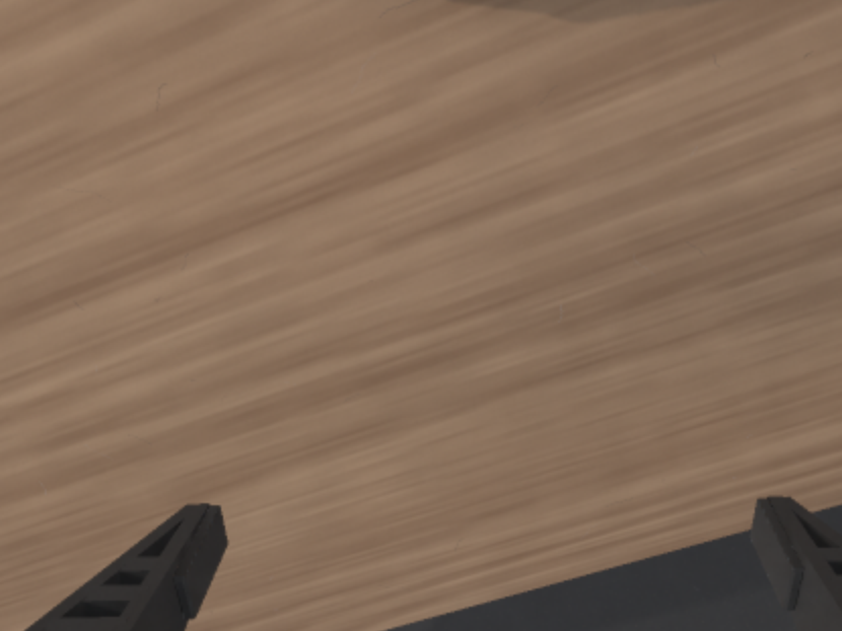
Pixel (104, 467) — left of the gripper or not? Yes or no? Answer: Yes
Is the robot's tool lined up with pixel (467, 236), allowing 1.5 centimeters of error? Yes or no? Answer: No
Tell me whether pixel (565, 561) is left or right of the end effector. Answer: Right
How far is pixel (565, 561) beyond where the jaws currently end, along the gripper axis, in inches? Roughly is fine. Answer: 4 inches
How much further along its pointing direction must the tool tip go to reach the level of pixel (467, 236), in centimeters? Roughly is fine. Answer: 9 centimeters
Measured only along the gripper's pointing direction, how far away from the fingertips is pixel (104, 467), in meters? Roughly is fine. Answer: 0.10 meters
